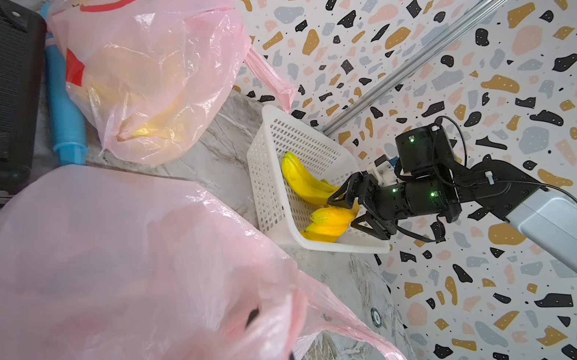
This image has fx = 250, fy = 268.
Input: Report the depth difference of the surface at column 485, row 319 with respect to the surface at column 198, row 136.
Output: 34.4 centimetres
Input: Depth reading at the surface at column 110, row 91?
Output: 23.8 centimetres
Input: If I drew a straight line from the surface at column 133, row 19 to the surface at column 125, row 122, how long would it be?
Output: 9.6 centimetres
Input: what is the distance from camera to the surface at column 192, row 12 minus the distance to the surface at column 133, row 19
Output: 3.5 centimetres
